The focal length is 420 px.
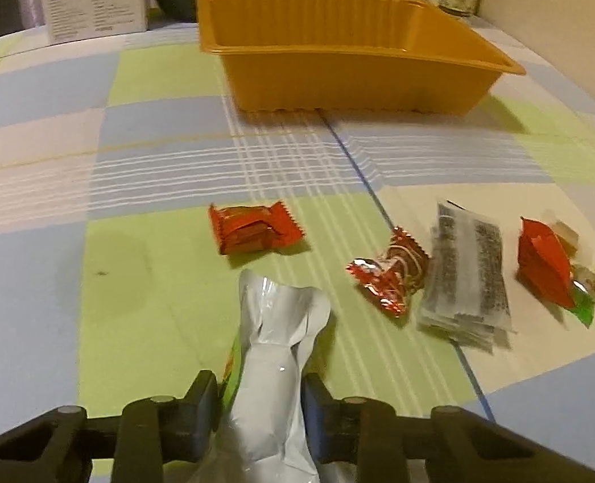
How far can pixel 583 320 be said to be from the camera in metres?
0.208

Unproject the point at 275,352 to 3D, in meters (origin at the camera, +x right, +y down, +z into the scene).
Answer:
(-0.008, 0.039, 0.147)

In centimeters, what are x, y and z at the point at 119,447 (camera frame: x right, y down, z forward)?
(-3.5, 4.0, 7.1)

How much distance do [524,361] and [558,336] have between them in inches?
1.33

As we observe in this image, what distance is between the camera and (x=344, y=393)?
0.172 metres

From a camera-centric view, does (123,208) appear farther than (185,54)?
No

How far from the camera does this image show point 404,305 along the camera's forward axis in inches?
7.66

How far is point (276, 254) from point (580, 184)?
0.288 m

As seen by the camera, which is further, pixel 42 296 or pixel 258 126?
pixel 258 126

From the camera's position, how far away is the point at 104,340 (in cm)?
17.6

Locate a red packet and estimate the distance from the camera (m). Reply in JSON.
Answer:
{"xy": [255, 229], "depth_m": 0.215}

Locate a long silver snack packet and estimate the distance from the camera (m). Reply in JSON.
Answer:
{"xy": [272, 374], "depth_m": 0.140}

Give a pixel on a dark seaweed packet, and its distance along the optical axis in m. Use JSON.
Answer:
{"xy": [466, 277], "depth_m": 0.195}

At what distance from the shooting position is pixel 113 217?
23.2 cm

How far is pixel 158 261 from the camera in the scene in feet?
0.696

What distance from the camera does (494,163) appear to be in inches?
12.44

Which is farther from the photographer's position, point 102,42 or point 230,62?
point 102,42

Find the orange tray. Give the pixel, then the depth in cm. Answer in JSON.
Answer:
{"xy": [358, 84], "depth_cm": 31.8}

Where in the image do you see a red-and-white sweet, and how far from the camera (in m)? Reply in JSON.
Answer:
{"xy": [389, 274], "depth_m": 0.201}

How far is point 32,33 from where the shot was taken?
48.7 cm

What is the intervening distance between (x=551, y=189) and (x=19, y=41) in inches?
26.44

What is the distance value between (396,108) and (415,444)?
0.315m
